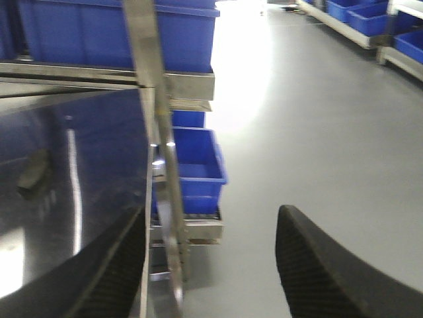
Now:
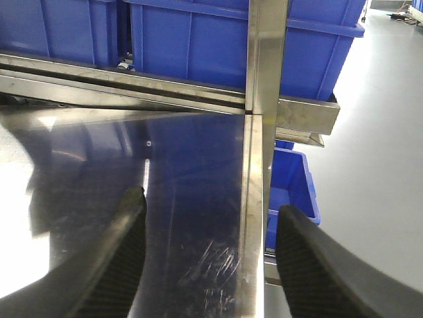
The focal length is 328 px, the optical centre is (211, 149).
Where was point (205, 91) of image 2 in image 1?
[101, 73]
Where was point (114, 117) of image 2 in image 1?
[17, 103]
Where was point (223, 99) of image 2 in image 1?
[118, 79]
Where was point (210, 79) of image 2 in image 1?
[105, 63]
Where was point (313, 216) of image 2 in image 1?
[220, 177]
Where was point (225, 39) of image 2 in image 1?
[113, 26]
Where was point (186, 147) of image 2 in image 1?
[92, 117]
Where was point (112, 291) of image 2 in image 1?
on the gripper
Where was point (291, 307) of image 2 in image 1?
on the gripper
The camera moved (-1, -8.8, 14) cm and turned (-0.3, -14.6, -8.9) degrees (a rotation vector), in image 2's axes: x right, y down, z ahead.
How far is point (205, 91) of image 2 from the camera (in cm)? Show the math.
Match in image 1: (101, 73)
Lens distortion: small
Corrected for the turn = (101, 73) rotated by (0.3, 14.6, 8.9) degrees = (200, 66)
Shift in y = 66 - 91 = -25 px
Pixels from centre = 66 - 149 = -83 px
Depth = (focal length * move down - pixels from centre * move ahead) / shift = (328 * (-8.8) - (-83) * 14) / (-25) = (-2886.4 - (-1162)) / (-25) = -1724.4 / (-25) = 69.0 cm
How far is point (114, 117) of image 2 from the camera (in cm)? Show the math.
Match in image 1: (17, 103)
Lens distortion: small
Corrected for the turn = (17, 103) rotated by (0.3, 14.6, 8.9) degrees = (125, 86)
Shift in y = 86 - 117 = -31 px
Pixels from centre = 86 - 149 = -63 px
Depth = (focal length * move down - pixels from centre * move ahead) / shift = (328 * (-8.8) - (-63) * 14) / (-31) = (-2886.4 - (-882)) / (-31) = -2004.4 / (-31) = 64.7 cm
